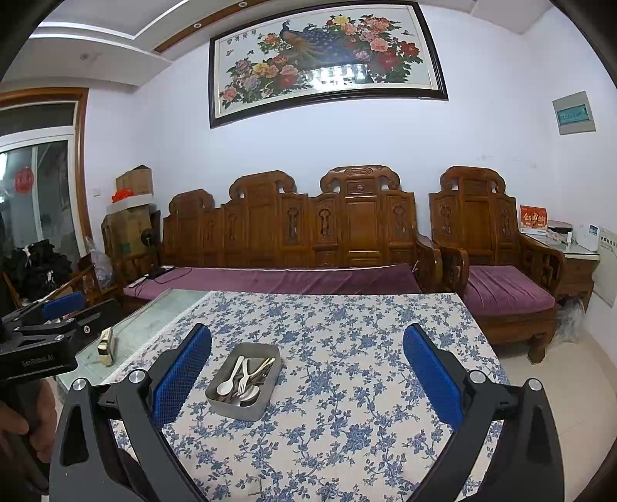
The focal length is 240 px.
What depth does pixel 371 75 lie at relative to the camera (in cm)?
122.7

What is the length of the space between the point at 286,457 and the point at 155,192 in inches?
91.87

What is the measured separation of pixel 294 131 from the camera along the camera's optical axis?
1.483 meters

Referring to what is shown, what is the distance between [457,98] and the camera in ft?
3.720

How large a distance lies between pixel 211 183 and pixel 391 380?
1.811m

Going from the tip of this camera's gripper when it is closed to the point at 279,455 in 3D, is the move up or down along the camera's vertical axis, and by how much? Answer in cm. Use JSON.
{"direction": "down", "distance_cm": 29.2}

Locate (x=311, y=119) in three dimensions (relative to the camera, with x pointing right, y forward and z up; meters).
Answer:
(0.033, 1.433, 0.973)

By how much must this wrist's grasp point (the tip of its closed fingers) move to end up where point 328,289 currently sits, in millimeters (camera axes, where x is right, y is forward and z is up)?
(114, 1097, -112)

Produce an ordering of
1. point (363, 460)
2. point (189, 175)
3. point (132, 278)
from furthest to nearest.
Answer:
point (189, 175) > point (132, 278) > point (363, 460)

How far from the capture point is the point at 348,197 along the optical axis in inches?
59.04

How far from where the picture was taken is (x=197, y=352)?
92mm

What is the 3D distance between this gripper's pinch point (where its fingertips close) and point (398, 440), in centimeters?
35.1

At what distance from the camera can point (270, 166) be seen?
159.0 cm

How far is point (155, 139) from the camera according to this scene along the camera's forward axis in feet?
5.639

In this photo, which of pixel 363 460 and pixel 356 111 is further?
pixel 356 111

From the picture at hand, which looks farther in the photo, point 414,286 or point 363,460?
point 414,286

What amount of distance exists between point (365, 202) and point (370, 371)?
1197mm

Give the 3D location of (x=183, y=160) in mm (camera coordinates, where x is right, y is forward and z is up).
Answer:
(-1064, 1721, 862)

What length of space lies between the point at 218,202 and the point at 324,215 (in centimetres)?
85.5

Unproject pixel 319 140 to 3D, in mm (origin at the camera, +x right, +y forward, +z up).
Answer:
(84, 1469, 812)

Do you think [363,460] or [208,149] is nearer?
[363,460]

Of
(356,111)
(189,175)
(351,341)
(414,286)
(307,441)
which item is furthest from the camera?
(189,175)

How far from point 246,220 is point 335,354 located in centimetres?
133.2

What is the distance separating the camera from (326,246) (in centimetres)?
156.4

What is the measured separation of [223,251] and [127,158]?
1.674 meters

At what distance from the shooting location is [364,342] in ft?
1.930

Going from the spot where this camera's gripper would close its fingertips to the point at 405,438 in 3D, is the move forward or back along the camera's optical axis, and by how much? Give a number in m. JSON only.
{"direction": "forward", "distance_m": 0.164}
